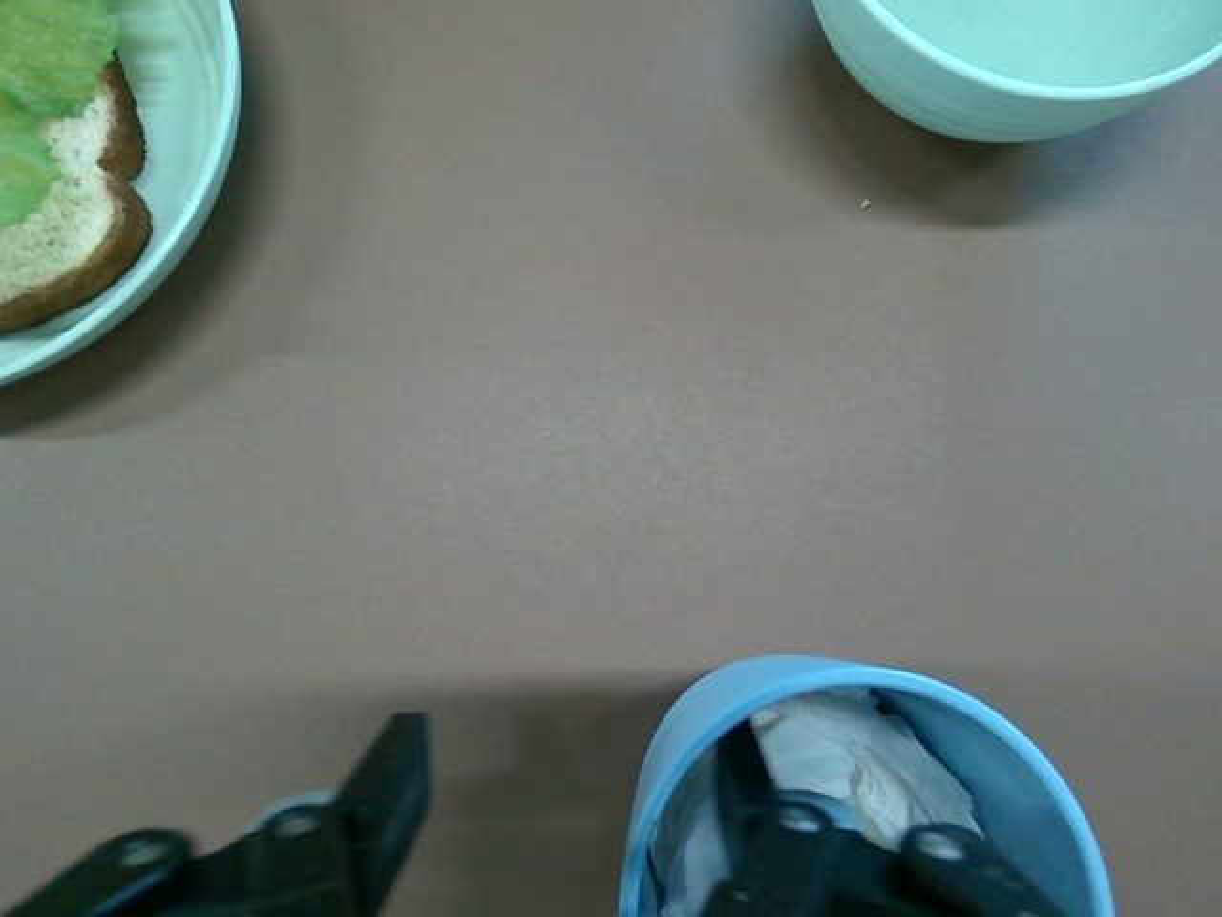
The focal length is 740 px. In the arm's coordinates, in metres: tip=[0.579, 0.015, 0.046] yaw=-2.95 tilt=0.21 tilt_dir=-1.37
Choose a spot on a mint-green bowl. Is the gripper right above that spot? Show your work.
Mint-green bowl: pixel (957, 75)
Going straight down, the gripper lands at: (583, 698)
Error right in the image ≈ 0.099 m
Error up in the image ≈ 0.161 m
Image right, in the arm's axes = (cos(yaw), sin(yaw)) = (cos(-2.95), sin(-2.95)) = (-0.982, -0.190)
Image up, in the arm's axes = (-sin(yaw), cos(yaw)) = (0.190, -0.982)
Move = error right * image right + error up * image up = 0.099 * (-0.982, -0.190) + 0.161 * (0.190, -0.982) = (-0.067, -0.177) m
New position = tip + move = (0.579, 0.015) + (-0.067, -0.177) = (0.512, -0.162) m
Length of the move = sqrt((-0.067)^2 + (-0.177)^2) = 0.189 m
Lined up (within 0.02 m)? 0.189 >= 0.02, so no
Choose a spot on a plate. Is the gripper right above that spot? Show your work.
Plate: pixel (180, 52)
Going straight down, the gripper lands at: (583, 698)
Error right in the image ≈ -0.131 m
Error up in the image ≈ 0.211 m
Image right, in the arm's axes = (cos(yaw), sin(yaw)) = (cos(-2.95), sin(-2.95)) = (-0.982, -0.190)
Image up, in the arm's axes = (-sin(yaw), cos(yaw)) = (0.190, -0.982)
Move = error right * image right + error up * image up = -0.131 * (-0.982, -0.190) + 0.211 * (0.190, -0.982) = (0.169, -0.182) m
New position = tip + move = (0.579, 0.015) + (0.169, -0.182) = (0.748, -0.167) m
Length of the move = sqrt(0.169^2 + (-0.182)^2) = 0.248 m
Lined up (within 0.02 m)? 0.248 >= 0.02, so no
